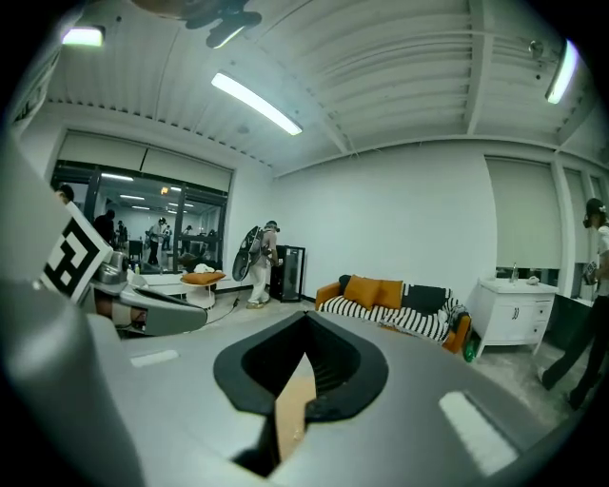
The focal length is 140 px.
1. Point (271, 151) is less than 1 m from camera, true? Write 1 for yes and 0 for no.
0
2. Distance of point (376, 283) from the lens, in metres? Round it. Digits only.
1.51
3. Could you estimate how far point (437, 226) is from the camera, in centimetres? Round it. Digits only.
137
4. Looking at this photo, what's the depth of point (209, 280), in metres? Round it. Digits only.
1.66
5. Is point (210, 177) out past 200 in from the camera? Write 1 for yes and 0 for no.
0
